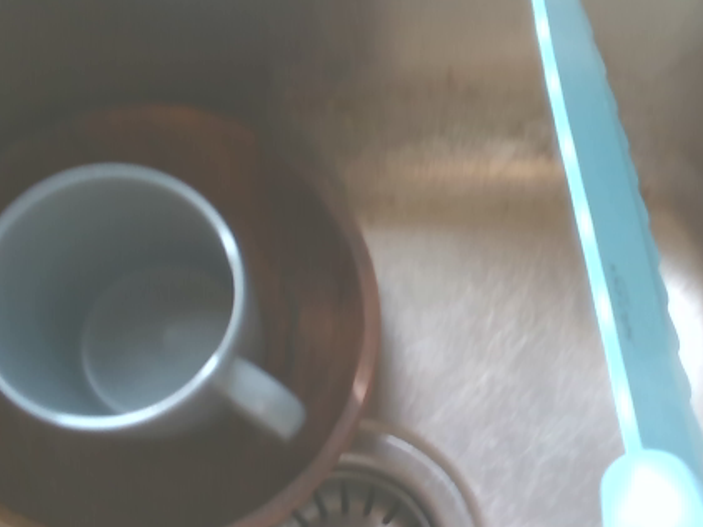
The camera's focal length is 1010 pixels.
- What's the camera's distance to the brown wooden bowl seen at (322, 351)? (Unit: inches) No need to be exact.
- The depth is 16 inches.
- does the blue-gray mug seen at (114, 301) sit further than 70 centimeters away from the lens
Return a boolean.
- false
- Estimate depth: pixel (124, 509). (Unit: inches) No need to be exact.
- Pixel (124, 509) sits about 15 inches away.
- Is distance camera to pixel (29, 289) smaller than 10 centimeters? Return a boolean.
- false
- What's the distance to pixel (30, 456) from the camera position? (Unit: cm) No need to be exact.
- Its depth is about 37 centimeters.
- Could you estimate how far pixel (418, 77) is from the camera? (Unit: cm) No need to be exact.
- Approximately 43 centimeters.
